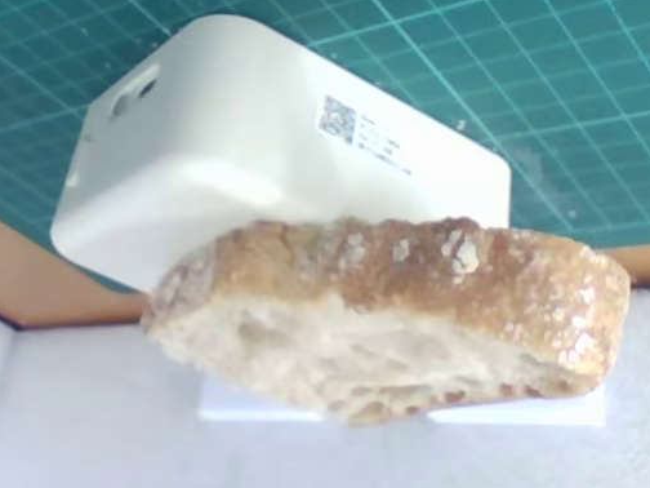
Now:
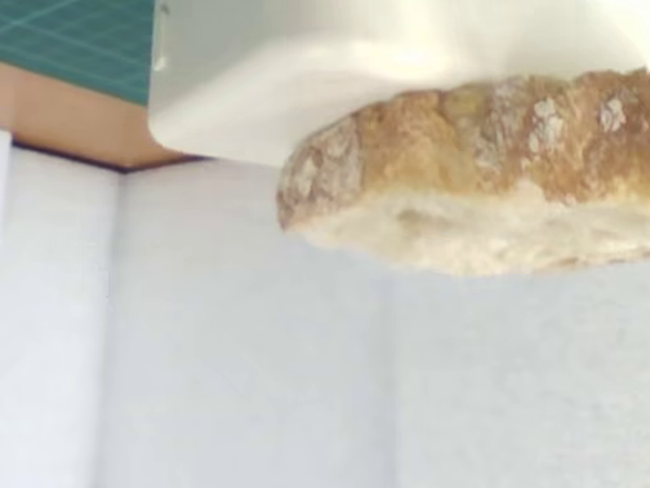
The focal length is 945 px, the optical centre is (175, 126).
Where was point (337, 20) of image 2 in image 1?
[216, 147]
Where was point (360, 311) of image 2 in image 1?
[210, 481]
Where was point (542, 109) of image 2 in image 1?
[352, 239]
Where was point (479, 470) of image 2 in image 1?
out of view
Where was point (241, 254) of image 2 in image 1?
[112, 416]
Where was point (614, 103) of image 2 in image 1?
[404, 242]
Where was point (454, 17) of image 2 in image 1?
[304, 170]
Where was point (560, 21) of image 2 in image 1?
[386, 196]
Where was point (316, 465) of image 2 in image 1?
out of view
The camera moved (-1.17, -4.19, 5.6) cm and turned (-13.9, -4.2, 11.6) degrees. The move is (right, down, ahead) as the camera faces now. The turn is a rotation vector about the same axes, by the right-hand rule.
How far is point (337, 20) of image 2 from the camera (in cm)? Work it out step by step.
Match in image 1: (216, 147)
Lens distortion: small
With the camera's turn undone = (216, 147) rotated by (13.9, 4.2, -11.6) degrees = (267, -101)
Parallax in y = -101 − 20 = -121 px
Pixels from centre = -101 − 126 = -227 px
Depth = (focal length × move down − pixels from centre × move ahead) ÷ parallax = (945 × (-4.19) − (-227) × 5.6) ÷ (-121) = (-3959.55 − (-1271.2)) ÷ (-121) = -2688.35 ÷ (-121) = 22.2 cm
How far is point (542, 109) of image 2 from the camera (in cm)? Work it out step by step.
Match in image 1: (352, 239)
Lens distortion: small
With the camera's turn undone = (352, 239) rotated by (13.9, 4.2, -11.6) degrees = (422, -36)
Parallax in y = -36 − 109 = -145 px
Pixels from centre = -36 − 126 = -162 px
Depth = (focal length × move down − pixels from centre × move ahead) ÷ parallax = (945 × (-4.19) − (-162) × 5.6) ÷ (-145) = (-3959.55 − (-907.2)) ÷ (-145) = -3052.35 ÷ (-145) = 21.1 cm
